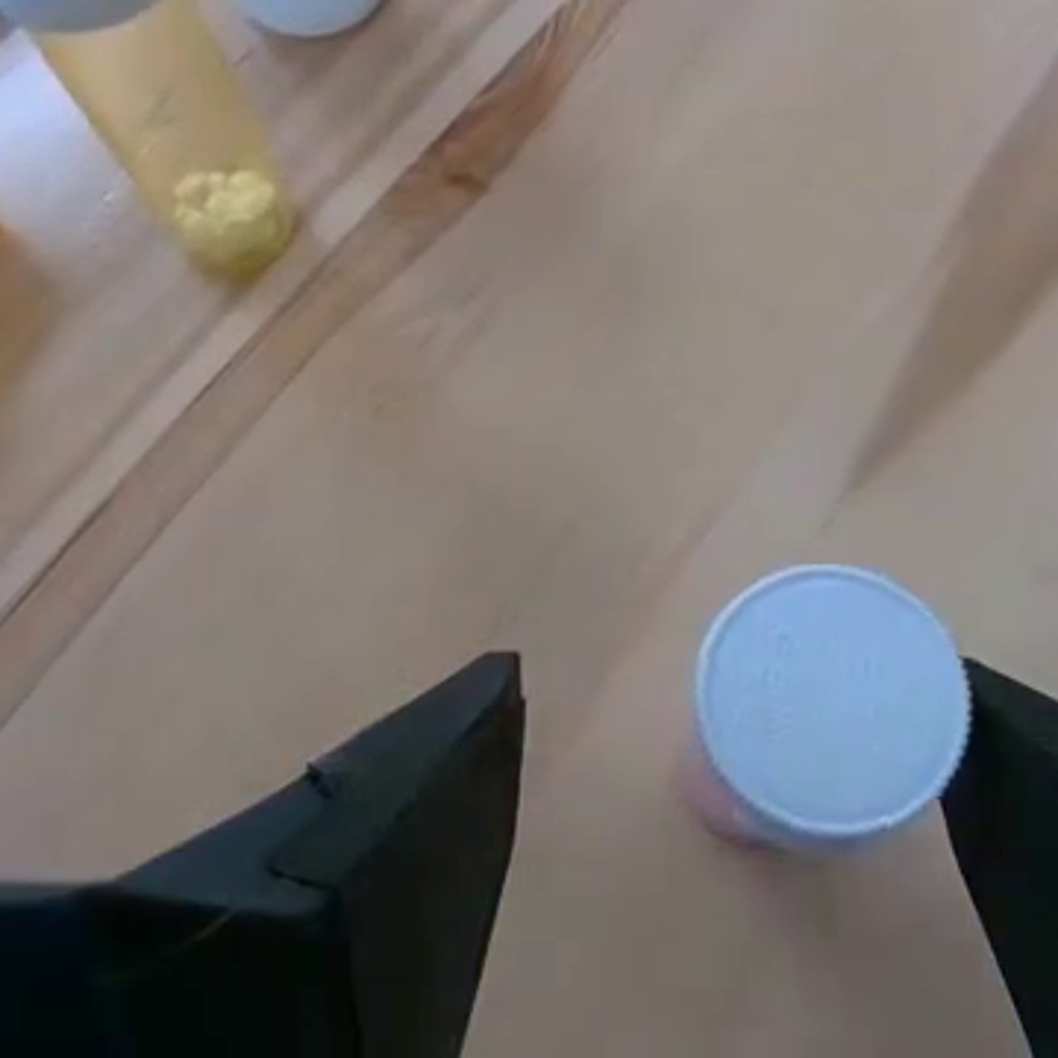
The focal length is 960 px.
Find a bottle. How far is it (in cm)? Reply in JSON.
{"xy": [133, 54], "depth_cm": 12.7}
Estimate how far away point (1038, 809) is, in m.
0.082
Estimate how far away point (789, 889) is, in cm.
14.1
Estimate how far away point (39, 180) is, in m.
0.178
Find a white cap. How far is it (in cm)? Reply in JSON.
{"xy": [833, 692], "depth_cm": 8.7}
